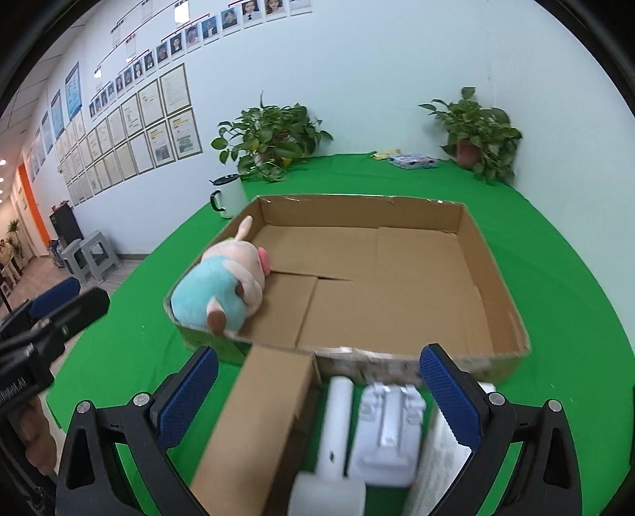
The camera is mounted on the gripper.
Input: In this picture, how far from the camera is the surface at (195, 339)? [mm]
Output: I'd say 269 millimetres.
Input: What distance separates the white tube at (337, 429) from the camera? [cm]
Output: Roughly 19.6 centimetres.
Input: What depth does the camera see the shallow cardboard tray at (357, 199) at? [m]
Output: Around 0.488 metres.
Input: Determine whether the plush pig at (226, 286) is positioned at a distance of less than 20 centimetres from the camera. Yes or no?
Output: no
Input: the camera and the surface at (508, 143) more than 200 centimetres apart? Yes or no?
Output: no
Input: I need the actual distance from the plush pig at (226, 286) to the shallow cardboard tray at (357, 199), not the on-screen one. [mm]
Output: Close to 332 millimetres.
